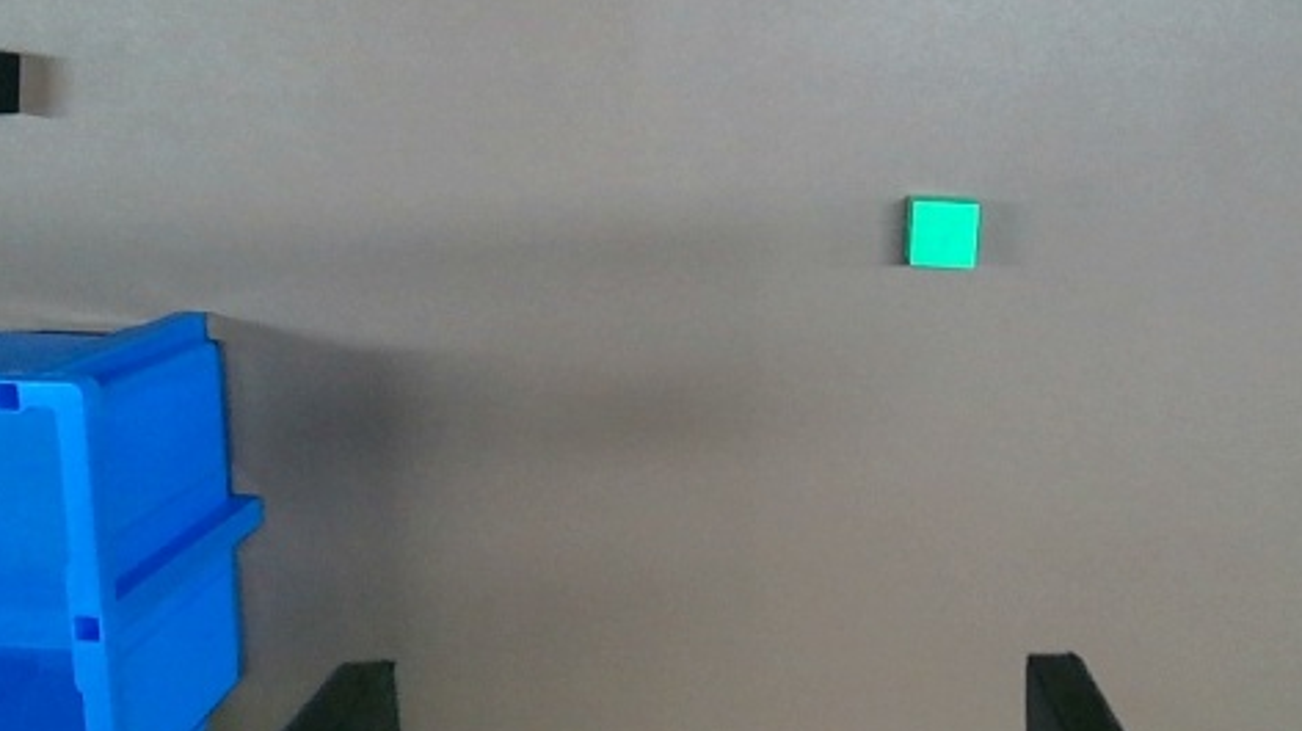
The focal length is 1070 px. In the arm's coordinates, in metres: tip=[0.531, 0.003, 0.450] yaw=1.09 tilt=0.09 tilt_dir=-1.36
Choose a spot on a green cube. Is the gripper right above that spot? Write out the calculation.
Green cube: at (939, 222)
Where the gripper would land: (812, 255)
Error right in the picture ~ 0.070 m
Error up in the picture ~ 0.022 m
Picture right, in the arm's axes = (cos(yaw), sin(yaw)) = (cos(1.09), sin(1.09)) = (0.462, 0.887)
Picture up, in the arm's axes = (-sin(yaw), cos(yaw)) = (-0.887, 0.462)
Move = error right * picture right + error up * picture up = 0.070 * (0.462, 0.887) + 0.022 * (-0.887, 0.462) = (0.013, 0.072) m
Goal = tip + move = (0.531, 0.003) + (0.013, 0.072) = (0.544, 0.075) m
Length of the move = sqrt(0.013**2 + 0.072**2) = 0.073 m
Lined up (within 0.02 m)? 0.073 >= 0.02, so no
